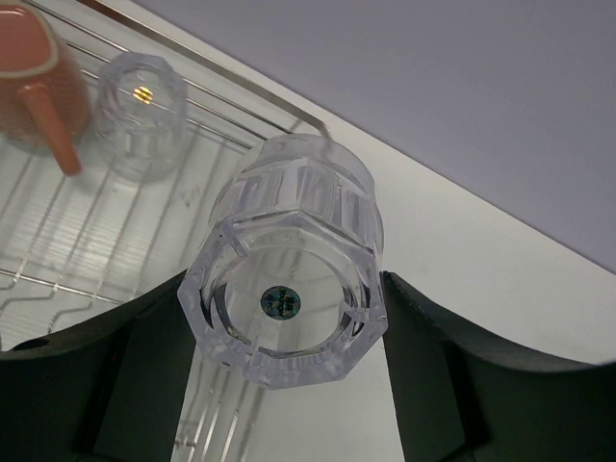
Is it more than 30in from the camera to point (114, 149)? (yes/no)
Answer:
No
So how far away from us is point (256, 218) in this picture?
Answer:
Around 10.8cm.
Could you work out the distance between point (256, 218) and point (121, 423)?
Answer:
It's about 6.0cm.
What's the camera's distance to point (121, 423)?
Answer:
It's 8.5cm away.
